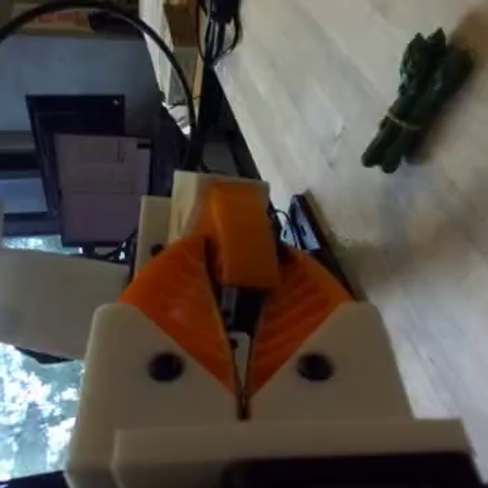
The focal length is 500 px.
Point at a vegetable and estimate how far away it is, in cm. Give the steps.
Pixel: (415, 82)
Edge pixels: (373, 167), (448, 42)
Size in pixels = √((448 - 373)² + (167 - 42)²) = 146 px
Real size ≈ 9.0 cm
Distance from the camera = focal length · real size / size in pixels = 500 · 9.0 / 146 = 30.8 cm
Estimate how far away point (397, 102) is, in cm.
31.2
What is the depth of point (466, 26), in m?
0.28
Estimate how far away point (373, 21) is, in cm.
37.7
